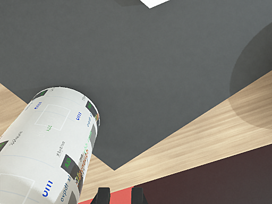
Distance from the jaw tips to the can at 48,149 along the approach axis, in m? Still 0.02 m.
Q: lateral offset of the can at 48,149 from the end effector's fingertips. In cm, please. That's 4 cm left.
